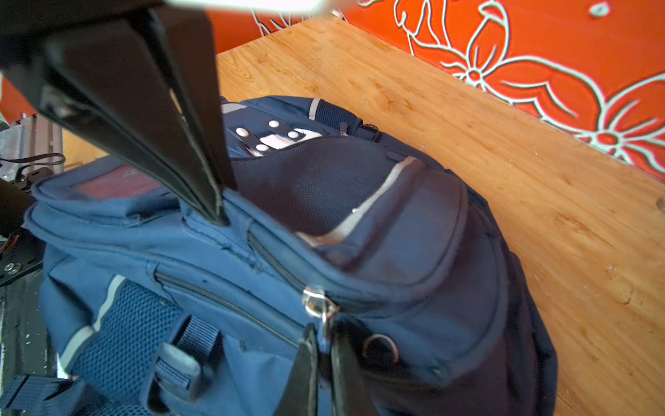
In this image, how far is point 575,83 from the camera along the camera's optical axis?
0.367 meters

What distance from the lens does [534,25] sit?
1.226 feet

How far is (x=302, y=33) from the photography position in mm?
638

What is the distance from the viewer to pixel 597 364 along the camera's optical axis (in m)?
0.217

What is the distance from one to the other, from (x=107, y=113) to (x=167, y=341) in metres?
0.144

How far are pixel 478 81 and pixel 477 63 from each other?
0.032 m

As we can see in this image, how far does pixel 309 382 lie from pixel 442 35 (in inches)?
24.60

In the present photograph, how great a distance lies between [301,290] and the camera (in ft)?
0.311

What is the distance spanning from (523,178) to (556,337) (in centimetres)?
19.7

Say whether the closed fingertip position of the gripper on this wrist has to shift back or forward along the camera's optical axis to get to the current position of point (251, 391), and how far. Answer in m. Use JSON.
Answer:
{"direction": "forward", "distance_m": 0.052}

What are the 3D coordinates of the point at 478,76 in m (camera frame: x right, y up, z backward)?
(0.315, 0.236, -0.475)

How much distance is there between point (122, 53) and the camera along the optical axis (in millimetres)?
64

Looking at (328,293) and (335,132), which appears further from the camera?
(335,132)

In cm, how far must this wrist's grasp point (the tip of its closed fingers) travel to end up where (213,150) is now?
8.3

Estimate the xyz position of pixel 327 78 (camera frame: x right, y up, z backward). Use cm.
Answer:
(0.7, 25.0, -51.1)

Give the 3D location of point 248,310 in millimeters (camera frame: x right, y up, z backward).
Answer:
(-41, -56, -126)

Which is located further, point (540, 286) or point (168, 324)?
point (540, 286)

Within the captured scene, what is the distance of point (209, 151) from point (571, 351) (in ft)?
1.143

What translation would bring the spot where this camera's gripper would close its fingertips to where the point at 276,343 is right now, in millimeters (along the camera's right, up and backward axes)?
(-25, -22, -32)

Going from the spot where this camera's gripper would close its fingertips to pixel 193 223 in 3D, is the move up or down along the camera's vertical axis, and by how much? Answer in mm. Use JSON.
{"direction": "up", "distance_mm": 39}

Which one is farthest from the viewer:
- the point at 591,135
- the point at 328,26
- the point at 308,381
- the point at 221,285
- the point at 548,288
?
the point at 328,26

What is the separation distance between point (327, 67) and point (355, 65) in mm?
65

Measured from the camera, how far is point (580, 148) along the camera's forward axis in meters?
0.357

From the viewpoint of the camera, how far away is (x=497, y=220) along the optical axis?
0.302 m

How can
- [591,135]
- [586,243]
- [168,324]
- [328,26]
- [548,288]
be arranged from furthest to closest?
[328,26] → [591,135] → [586,243] → [548,288] → [168,324]

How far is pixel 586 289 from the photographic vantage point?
0.824 ft
